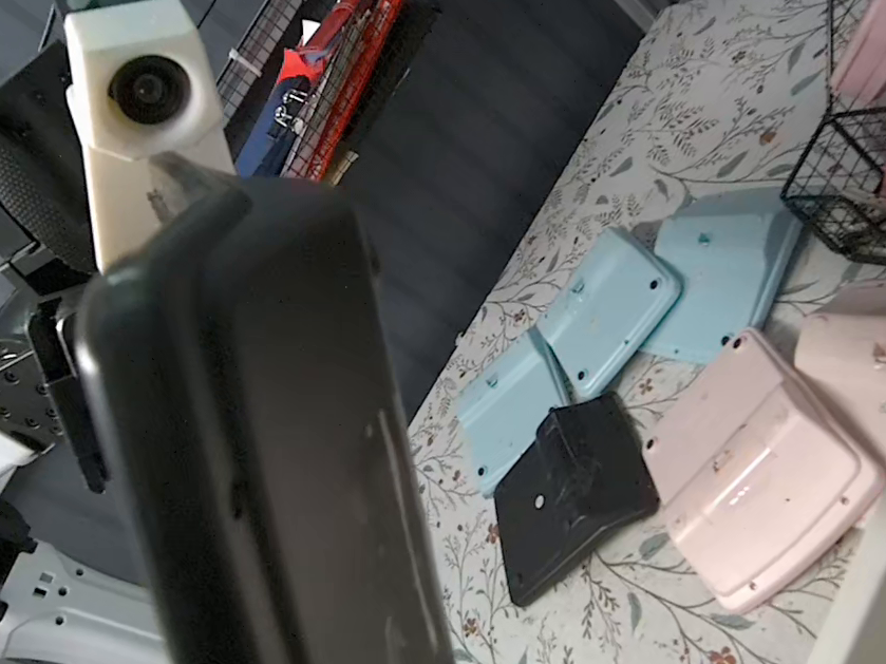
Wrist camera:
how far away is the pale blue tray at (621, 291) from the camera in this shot Approximately 60.9 centimeters
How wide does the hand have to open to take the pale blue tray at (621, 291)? Approximately 12.0 centimeters
